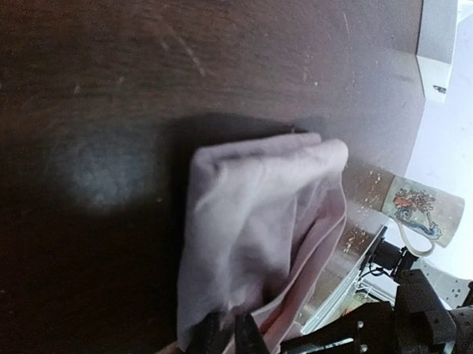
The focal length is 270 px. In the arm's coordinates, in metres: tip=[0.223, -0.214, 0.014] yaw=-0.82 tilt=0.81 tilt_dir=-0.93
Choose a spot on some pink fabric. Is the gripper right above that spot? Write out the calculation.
Pink fabric: pixel (265, 218)
Going straight down, the gripper lands at: (211, 309)
Offset right in the picture ~ 0.018 m
Offset up in the picture ~ 0.040 m
Picture right, in the arm's axes = (cos(yaw), sin(yaw)) = (cos(-0.82), sin(-0.82)) = (0.682, -0.731)
Picture up, in the arm's axes = (-sin(yaw), cos(yaw)) = (0.731, 0.682)
Move = offset right * picture right + offset up * picture up = 0.018 * (0.682, -0.731) + 0.040 * (0.731, 0.682) = (0.042, 0.014) m
Target = tip + move = (0.223, -0.214) + (0.042, 0.014) = (0.265, -0.200) m
Length of the move = sqrt(0.042**2 + 0.014**2) = 0.044 m
Lined up (within 0.02 m)? 0.044 >= 0.02, so no
